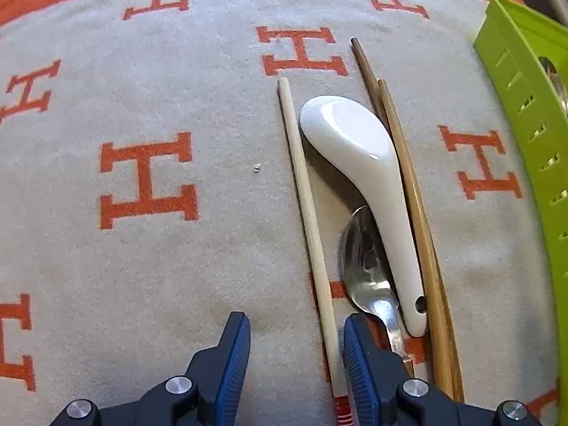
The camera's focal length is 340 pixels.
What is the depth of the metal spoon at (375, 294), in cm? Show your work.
True size ≈ 1.9 cm
Opposite edges: (351, 301), (394, 289)
Size in pixels = √((394 − 351)² + (301 − 289)²) = 45 px
Distance = focal length × true size / size in pixels = 340 × 1.9 / 45 = 14.4 cm
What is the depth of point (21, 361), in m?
0.112
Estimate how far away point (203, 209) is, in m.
0.142
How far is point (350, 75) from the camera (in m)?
0.172
